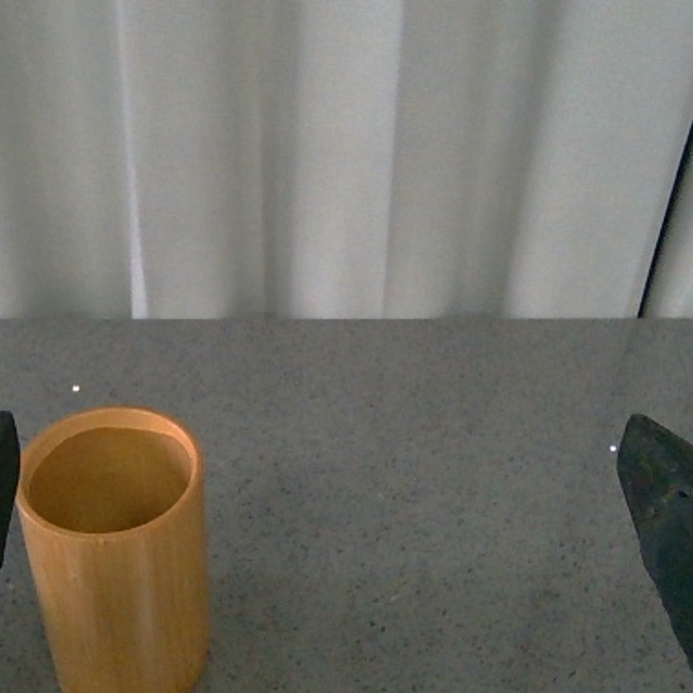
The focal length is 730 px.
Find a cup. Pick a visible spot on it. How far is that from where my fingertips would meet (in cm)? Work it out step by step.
Where the fingertips would meet: at (300, 433), depth ≈ 10.0 cm
Cup: at (110, 479), depth ≈ 36.4 cm
Forward = object depth - fingertip depth = 36.4 - 10.0 = 26.4 cm
Right of the fingertips ≈ -7.4 cm
Down from the fingertips ≈ 8.3 cm
Distance = √(forward² + right² + down²) = √(26.4² + (-7.4)² + 8.3²) = 28.6 cm
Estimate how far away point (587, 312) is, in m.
0.661
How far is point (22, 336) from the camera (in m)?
0.639
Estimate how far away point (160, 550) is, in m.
0.300
